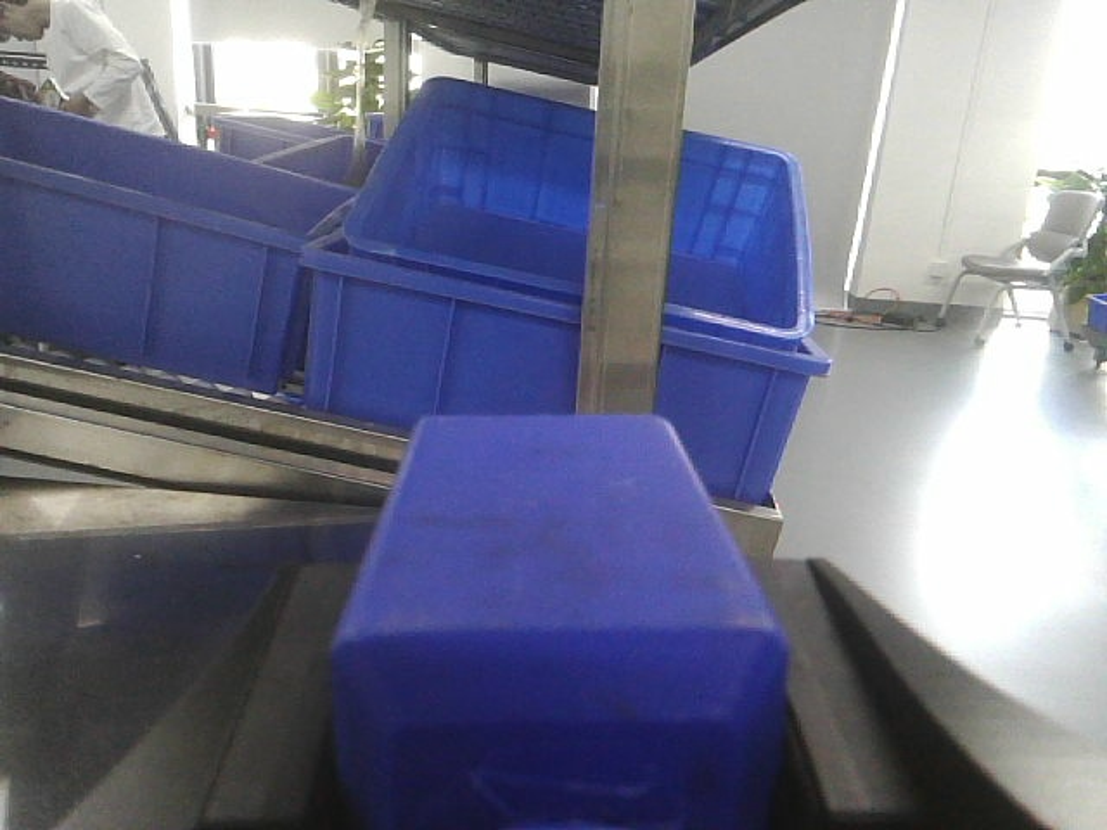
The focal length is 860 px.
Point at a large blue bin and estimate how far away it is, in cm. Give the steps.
Location: (559, 652)
Edge pixels: (341, 622), (775, 622)
Apparent size = 775 − 341 = 434 px
Actual size ≈ 3.7 cm
Depth = focal length × actual size ÷ apparent size = 860 × 3.7 ÷ 434 = 7.3 cm
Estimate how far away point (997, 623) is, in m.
1.941
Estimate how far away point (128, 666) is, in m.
0.515
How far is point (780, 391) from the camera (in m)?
0.773
